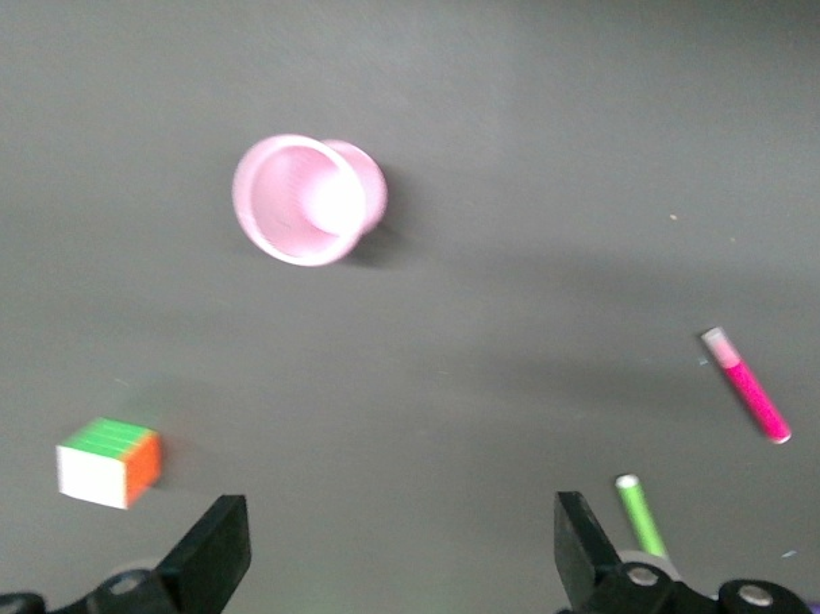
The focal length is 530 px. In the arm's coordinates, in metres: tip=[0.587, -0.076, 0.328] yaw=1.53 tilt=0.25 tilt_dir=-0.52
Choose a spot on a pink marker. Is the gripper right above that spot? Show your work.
Pink marker: at (736, 370)
Where the gripper would land: (466, 288)
Gap right in the image ≈ 0.244 m
Gap up in the image ≈ -0.074 m
Image right, in the arm's axes = (cos(yaw), sin(yaw)) = (cos(1.53), sin(1.53)) = (0.041, 0.999)
Image up, in the arm's axes = (-sin(yaw), cos(yaw)) = (-0.999, 0.041)
Move = gap right · image right + gap up · image up = 0.244 · (0.041, 0.999) + (-0.074) · (-0.999, 0.041) = (0.084, 0.241) m
Goal = tip + move = (0.587, -0.076) + (0.084, 0.241) = (0.671, 0.165) m
Distance to move = √(0.084² + 0.241²) = 0.255 m
Lined up (within 0.02 m)? 0.255 ≥ 0.02, so no
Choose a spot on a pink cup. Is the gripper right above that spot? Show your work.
Pink cup: at (311, 196)
Where the gripper would land: (466, 288)
Gap right in the image ≈ -0.134 m
Gap up in the image ≈ 0.084 m
Image right, in the arm's axes = (cos(yaw), sin(yaw)) = (cos(1.53), sin(1.53)) = (0.041, 0.999)
Image up, in the arm's axes = (-sin(yaw), cos(yaw)) = (-0.999, 0.041)
Move = gap right · image right + gap up · image up = -0.134 · (0.041, 0.999) + 0.084 · (-0.999, 0.041) = (-0.089, -0.130) m
Goal = tip + move = (0.587, -0.076) + (-0.089, -0.130) = (0.498, -0.206) m
Distance to move = √((-0.089)² + (-0.130)²) = 0.158 m
Lined up (within 0.02 m)? 0.158 ≥ 0.02, so no
